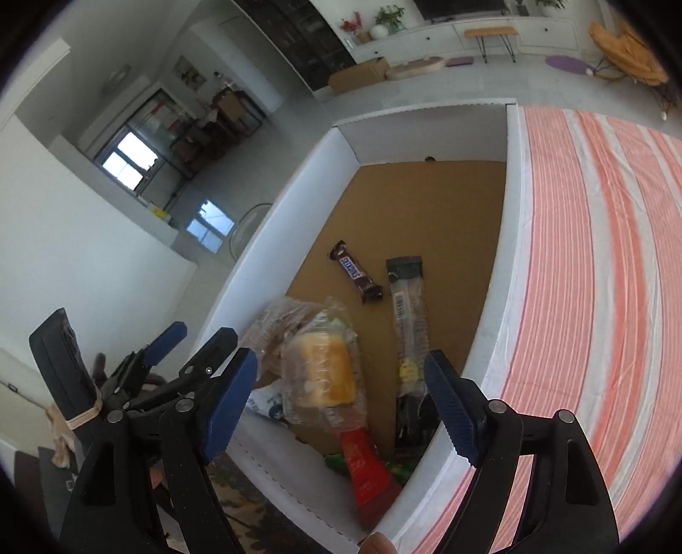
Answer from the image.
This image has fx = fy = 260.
Give the depth of the spot at pixel <169, 266> relative to the camera. Report lengths in cm. Just the number. 177
Is the spot at pixel <315, 147> less than 30 cm away from where the picture was taken? no
How far apart, point to point, are the spot at pixel <190, 144> and the spot at pixel <315, 147>, in cm? Just the number. 458
What distance separates the spot at pixel <190, 144> from the camera, in cm? Just the number. 357
